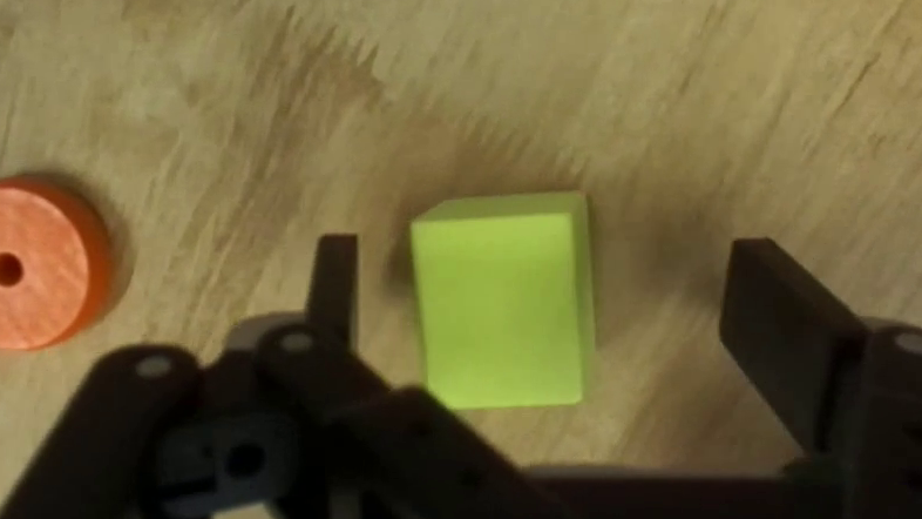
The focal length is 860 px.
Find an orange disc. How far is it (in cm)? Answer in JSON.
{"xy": [19, 241], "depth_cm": 17.9}
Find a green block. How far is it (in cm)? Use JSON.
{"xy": [499, 247], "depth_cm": 14.3}
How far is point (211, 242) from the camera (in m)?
0.185
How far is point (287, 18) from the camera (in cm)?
17.7
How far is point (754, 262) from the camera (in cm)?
15.1
